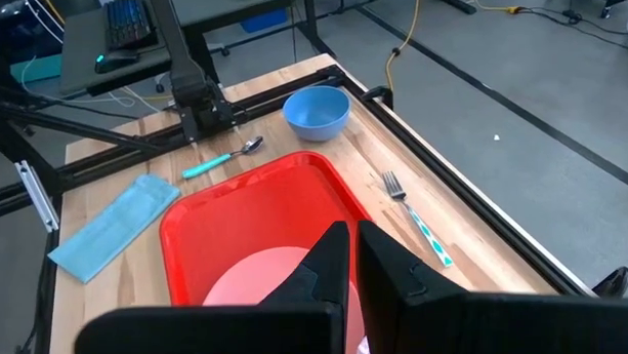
### Give me the range from the camera to point (x=169, y=26). I need it in centimeters.
68.6 cm.

### Report the depth value at point (x=506, y=49). I need it in centimeters.
252.3 cm.

### Estimate how far from the lens point (x=622, y=95) is. I need it in centimeters.
202.2 cm.

